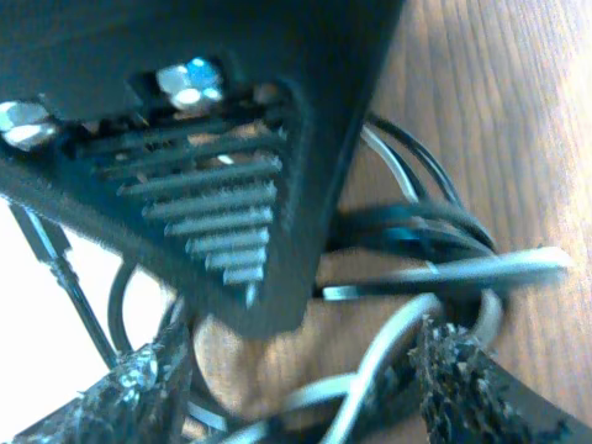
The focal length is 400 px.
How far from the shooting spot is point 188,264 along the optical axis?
75 millimetres

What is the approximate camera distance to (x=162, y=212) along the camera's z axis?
6.7 centimetres

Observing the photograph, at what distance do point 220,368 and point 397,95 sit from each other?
17.4cm

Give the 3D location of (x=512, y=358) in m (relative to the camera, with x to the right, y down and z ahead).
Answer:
(0.116, 0.073, 0.212)

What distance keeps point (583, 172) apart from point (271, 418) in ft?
0.771

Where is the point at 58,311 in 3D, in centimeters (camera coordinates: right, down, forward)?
(-10.3, 3.9, 17.2)

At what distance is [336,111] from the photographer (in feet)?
0.148

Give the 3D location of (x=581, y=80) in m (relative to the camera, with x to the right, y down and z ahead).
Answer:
(0.190, -0.094, 0.262)

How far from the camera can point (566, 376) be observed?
217 mm

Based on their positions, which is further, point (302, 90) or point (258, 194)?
point (258, 194)

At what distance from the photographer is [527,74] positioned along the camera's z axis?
253 mm

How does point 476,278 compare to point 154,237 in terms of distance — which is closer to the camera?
point 154,237

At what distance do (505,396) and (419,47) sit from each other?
0.227 meters

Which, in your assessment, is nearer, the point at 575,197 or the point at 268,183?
the point at 268,183

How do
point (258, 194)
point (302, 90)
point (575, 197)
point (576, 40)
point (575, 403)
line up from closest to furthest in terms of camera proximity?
1. point (302, 90)
2. point (258, 194)
3. point (575, 403)
4. point (575, 197)
5. point (576, 40)

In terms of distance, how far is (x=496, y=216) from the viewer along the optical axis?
0.227 metres

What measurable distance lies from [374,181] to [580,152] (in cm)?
14.3

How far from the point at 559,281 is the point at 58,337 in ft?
0.851

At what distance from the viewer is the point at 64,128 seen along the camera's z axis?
0.050 m

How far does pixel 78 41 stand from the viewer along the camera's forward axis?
0.123ft

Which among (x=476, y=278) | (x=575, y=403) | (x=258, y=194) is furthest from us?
(x=575, y=403)

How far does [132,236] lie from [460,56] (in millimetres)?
244

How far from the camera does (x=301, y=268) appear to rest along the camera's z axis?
0.073 meters
